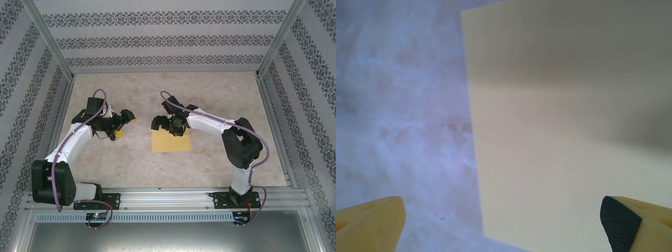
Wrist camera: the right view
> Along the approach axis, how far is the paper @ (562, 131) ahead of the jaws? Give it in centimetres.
Estimated 5 cm.
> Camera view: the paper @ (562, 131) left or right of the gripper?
Right, judging by the image.
